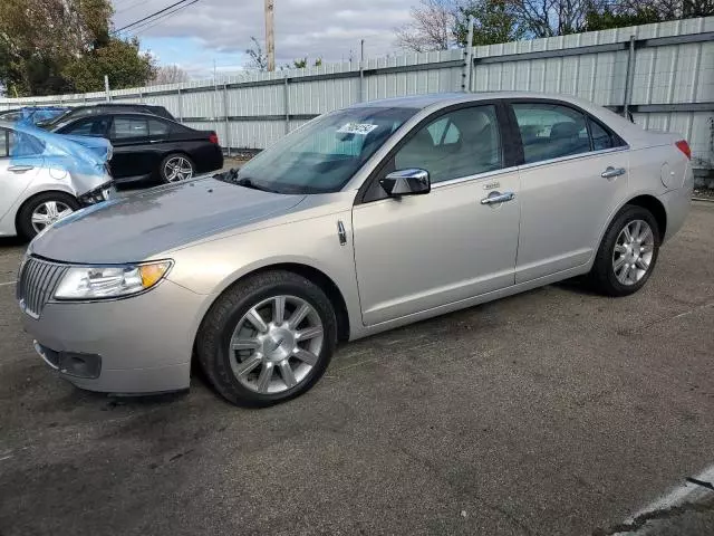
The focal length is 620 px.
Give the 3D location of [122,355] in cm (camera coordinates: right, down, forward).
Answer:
(-110, 41, 292)

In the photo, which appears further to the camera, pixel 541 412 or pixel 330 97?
pixel 330 97

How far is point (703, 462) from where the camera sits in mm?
2713

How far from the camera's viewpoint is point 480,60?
11.4 meters

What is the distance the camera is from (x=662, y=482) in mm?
2588

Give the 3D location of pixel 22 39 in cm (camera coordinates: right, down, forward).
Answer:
(-2188, -1494, 4088)

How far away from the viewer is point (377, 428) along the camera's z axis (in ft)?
10.1

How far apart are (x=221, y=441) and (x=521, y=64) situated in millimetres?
9563

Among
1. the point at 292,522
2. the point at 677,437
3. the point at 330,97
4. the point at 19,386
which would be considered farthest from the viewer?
the point at 330,97

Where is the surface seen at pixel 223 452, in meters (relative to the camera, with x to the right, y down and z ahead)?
(-0.62, 0.86, 2.90)

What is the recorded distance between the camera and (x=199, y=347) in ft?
10.0

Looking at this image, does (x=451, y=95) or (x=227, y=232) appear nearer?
(x=227, y=232)

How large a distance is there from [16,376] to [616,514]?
336 centimetres

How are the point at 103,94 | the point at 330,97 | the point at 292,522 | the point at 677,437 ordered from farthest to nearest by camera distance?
the point at 103,94 → the point at 330,97 → the point at 677,437 → the point at 292,522

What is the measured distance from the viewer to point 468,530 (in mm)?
2338

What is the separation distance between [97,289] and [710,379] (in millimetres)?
3277

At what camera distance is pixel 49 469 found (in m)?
2.80

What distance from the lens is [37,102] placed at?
101 ft

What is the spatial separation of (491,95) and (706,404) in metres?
2.27

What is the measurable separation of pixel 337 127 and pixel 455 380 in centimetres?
182

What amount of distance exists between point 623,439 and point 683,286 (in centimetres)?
275

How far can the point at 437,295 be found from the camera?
3.81m

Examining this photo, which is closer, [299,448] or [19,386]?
[299,448]
